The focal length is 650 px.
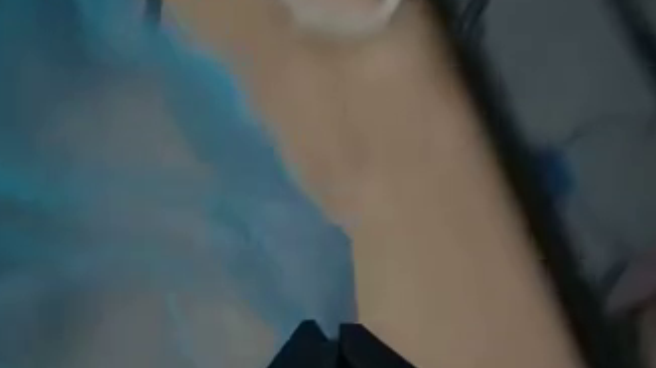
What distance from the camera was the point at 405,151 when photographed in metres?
0.481

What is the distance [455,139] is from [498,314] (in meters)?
0.132

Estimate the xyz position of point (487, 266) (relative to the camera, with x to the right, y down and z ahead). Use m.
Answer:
(0.107, 0.057, 0.452)

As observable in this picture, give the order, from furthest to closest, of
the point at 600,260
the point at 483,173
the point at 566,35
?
1. the point at 566,35
2. the point at 600,260
3. the point at 483,173

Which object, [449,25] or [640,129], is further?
[640,129]

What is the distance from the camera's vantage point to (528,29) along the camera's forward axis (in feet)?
5.177

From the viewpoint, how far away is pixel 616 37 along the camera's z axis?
63.56 inches

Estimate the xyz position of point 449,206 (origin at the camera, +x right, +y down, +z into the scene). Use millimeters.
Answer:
(83, 16, 468)

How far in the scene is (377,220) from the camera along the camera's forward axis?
17.83 inches

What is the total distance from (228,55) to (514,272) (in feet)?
0.841

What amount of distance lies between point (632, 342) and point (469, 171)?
2.925ft

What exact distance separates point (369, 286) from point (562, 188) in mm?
1073

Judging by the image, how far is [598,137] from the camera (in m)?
1.474

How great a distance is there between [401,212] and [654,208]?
1.145 meters

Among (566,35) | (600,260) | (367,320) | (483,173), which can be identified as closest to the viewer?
(367,320)

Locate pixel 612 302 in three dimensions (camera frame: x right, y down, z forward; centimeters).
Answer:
(52.9, 22.5, 126.5)

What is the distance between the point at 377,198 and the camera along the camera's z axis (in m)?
0.460

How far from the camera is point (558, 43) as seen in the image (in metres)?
1.575

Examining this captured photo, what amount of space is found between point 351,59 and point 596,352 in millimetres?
267

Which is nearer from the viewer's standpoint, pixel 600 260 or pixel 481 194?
pixel 481 194

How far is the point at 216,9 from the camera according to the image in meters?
0.509

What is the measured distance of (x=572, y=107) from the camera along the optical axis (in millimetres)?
1499

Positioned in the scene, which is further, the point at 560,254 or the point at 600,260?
the point at 600,260
